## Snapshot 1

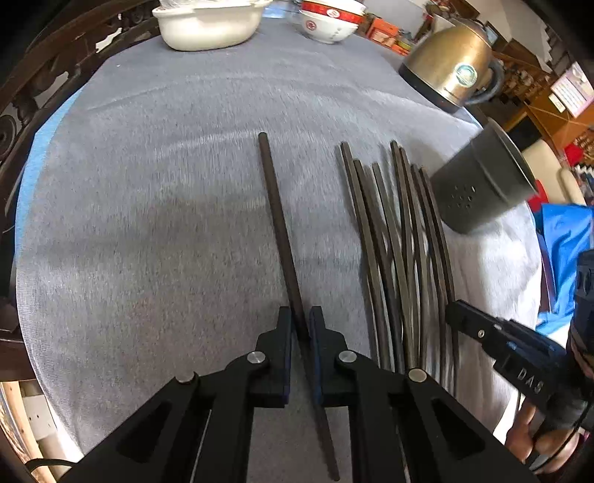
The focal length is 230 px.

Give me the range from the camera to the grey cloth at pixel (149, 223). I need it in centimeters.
12.2
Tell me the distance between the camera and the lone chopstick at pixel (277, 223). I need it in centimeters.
14.1
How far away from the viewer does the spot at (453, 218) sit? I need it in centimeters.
17.2
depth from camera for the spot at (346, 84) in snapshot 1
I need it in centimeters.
23.1
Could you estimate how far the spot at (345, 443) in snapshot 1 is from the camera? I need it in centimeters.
10.6
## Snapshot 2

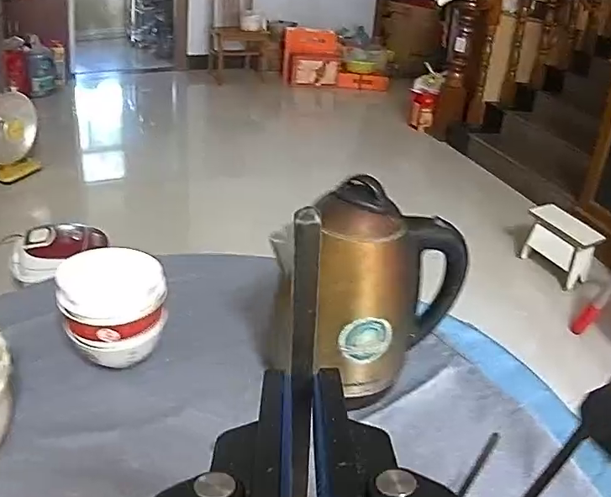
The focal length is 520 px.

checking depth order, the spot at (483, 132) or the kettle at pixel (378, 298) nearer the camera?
kettle at pixel (378, 298)
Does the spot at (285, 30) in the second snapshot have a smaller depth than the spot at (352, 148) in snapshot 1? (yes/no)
no
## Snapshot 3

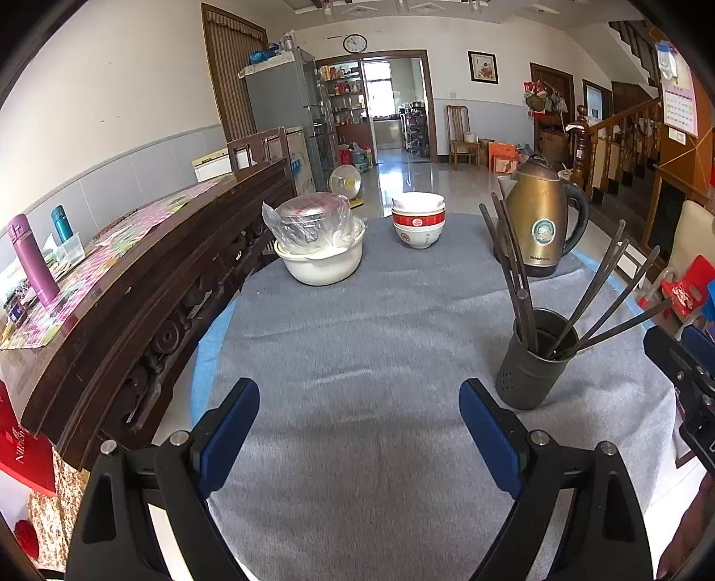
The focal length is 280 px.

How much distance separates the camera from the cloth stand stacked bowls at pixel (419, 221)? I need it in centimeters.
53.2
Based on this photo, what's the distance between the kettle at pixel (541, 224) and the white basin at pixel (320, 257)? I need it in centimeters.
41.1
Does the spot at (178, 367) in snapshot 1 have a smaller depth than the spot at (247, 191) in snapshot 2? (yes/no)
yes
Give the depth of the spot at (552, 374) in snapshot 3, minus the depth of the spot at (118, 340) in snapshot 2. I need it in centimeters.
-27.3
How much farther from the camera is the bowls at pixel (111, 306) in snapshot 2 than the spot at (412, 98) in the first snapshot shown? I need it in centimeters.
21.9
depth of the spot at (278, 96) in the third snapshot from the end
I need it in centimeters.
18.9
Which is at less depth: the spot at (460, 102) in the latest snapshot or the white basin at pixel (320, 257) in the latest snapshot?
white basin at pixel (320, 257) in the latest snapshot
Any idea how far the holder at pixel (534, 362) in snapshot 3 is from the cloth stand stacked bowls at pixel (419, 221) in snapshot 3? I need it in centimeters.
38.5
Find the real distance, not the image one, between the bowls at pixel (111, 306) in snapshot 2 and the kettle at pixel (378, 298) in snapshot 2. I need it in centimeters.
26.5
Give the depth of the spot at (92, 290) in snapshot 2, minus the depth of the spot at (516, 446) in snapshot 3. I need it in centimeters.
43.2
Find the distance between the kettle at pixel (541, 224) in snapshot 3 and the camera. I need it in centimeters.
40.6
